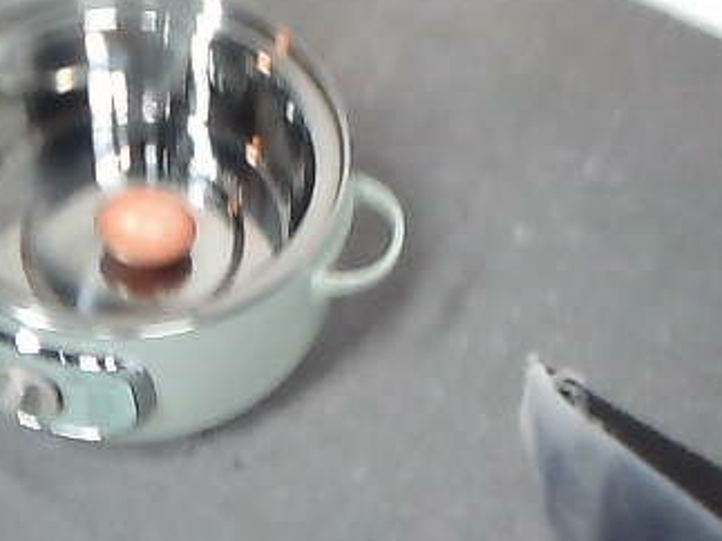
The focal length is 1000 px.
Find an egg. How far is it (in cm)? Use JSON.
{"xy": [141, 222], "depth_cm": 55.9}
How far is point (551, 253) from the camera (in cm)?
67.3
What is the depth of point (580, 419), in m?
0.12
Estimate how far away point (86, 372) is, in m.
0.48
